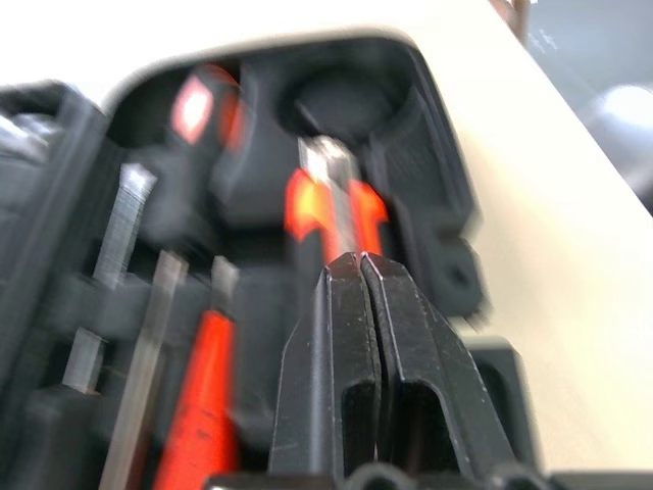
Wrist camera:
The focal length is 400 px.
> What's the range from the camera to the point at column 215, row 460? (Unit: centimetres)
10 centimetres
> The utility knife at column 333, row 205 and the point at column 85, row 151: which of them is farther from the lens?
the point at column 85, row 151
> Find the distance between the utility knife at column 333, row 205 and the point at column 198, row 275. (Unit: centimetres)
5 centimetres
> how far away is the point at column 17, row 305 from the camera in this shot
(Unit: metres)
0.13 metres
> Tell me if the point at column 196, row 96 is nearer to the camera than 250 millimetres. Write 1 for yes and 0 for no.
1
